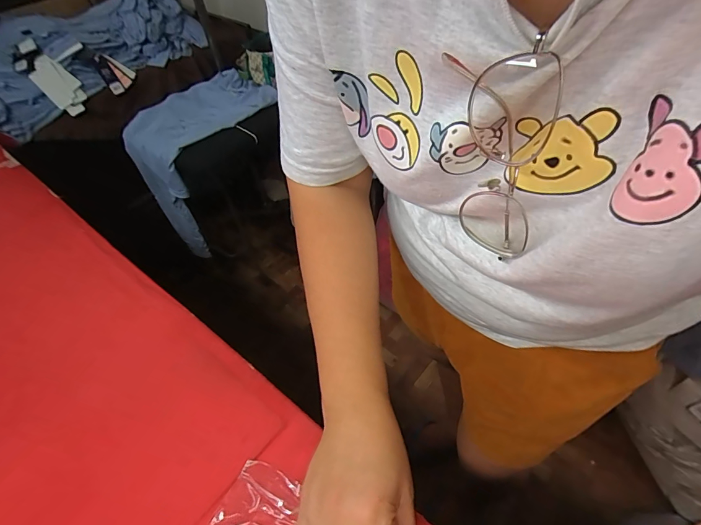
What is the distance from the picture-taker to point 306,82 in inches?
11.82

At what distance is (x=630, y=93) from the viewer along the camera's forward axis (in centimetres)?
15.6

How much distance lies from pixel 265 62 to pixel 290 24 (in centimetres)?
118.6

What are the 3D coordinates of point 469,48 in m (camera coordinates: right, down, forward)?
(0.060, -0.108, 0.191)

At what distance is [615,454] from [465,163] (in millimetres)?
1247

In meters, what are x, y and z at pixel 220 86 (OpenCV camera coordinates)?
(-0.454, -0.613, 1.314)

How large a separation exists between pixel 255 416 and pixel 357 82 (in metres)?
0.338

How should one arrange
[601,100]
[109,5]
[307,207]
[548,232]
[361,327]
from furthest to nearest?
[109,5] > [307,207] > [361,327] > [548,232] > [601,100]

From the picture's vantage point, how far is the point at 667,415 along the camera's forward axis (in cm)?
92.0

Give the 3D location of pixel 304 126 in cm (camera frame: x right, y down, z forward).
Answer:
(-4.0, -12.0, 33.2)

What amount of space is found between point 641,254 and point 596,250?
0.018 metres

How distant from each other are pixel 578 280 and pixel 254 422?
334mm

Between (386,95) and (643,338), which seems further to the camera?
(643,338)

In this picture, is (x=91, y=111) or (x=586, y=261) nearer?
(x=586, y=261)

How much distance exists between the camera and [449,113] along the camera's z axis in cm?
23.2

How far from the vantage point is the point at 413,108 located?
0.247 metres

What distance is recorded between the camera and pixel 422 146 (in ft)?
0.832

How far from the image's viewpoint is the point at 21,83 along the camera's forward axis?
123.4 cm

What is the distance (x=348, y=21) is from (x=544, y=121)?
137mm

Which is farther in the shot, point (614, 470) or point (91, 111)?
point (91, 111)

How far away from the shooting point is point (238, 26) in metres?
1.529

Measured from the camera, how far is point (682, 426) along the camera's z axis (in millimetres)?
894

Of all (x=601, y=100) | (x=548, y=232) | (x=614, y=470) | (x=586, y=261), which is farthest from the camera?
(x=614, y=470)
